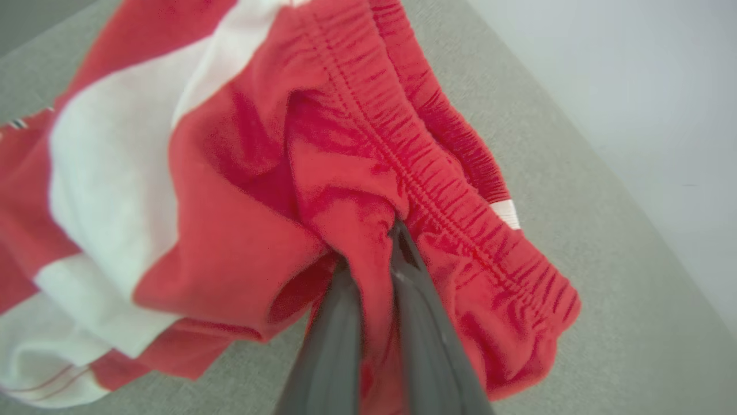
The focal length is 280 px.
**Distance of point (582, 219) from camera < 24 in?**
Yes.

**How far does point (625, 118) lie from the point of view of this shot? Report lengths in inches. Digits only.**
14.4

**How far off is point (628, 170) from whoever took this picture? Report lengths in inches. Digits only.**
16.5

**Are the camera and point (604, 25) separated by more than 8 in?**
Yes.

